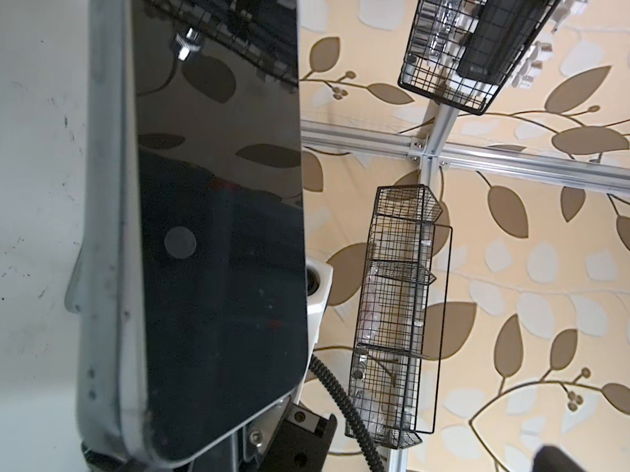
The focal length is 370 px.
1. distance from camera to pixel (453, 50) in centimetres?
About 30.5 cm.
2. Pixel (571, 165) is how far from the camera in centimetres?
About 69.6 cm.
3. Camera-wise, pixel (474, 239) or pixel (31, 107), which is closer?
Pixel (31, 107).
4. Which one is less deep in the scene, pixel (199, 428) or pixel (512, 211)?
Pixel (199, 428).
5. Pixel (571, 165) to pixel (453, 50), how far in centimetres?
About 55.8 cm.
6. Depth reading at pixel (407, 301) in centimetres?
About 65.5 cm.
